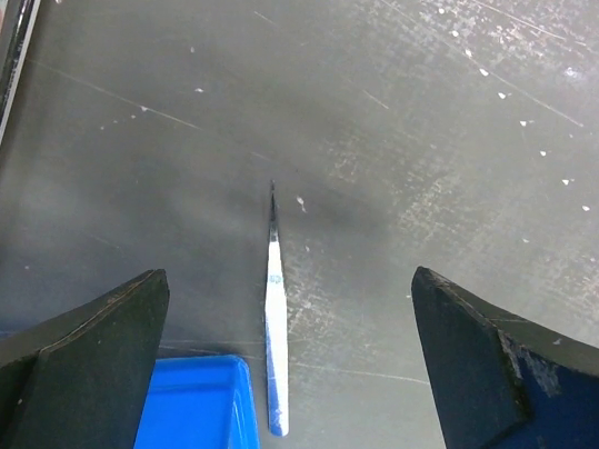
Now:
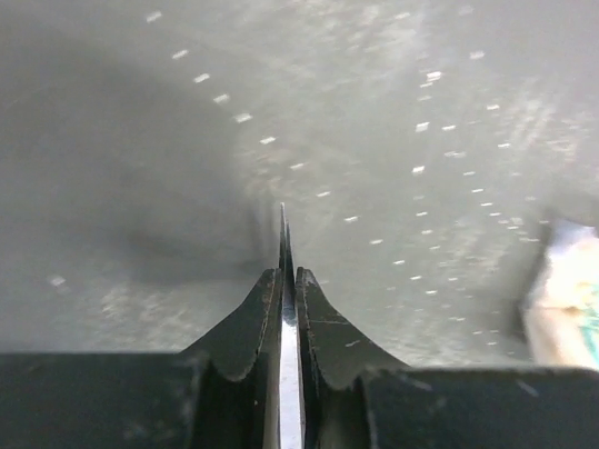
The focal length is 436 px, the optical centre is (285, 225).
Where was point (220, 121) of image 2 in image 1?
[463, 74]
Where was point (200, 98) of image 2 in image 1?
[450, 52]
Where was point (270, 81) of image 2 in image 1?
[515, 40]
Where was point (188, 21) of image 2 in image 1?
out of view
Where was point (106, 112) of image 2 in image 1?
[370, 58]
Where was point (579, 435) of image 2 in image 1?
on the gripper
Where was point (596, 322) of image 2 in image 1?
out of view
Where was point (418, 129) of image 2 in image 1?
out of view
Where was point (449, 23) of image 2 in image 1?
out of view
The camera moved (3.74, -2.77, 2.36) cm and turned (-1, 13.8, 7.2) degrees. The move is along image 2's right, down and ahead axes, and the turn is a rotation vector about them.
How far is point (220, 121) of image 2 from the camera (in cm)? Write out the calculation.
Same point in image 1: (463, 74)
Lens distortion: small
Corrected for the turn = (463, 74) rotated by (1, -13.8, -7.2) degrees = (331, 61)
Parallax in x = 331 - 220 = 111 px
Pixels from centre = 331 - 285 = 46 px
Depth = (focal length · move right - pixels from centre · move ahead) / parallax = (436 · 3.74 - 46 · 2.36) / 111 = (1630.64 - 108.56) / 111 = 1522.08 / 111 = 13.7 cm
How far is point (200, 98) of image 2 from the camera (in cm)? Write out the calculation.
Same point in image 1: (450, 52)
Lens distortion: small
Corrected for the turn = (450, 52) rotated by (1, -13.8, -7.2) degrees = (317, 40)
Parallax in x = 317 - 200 = 117 px
Pixels from centre = 317 - 285 = 32 px
Depth = (focal length · move right - pixels from centre · move ahead) / parallax = (436 · 3.74 - 32 · 2.36) / 117 = (1630.64 - 75.52) / 117 = 1555.12 / 117 = 13.3 cm
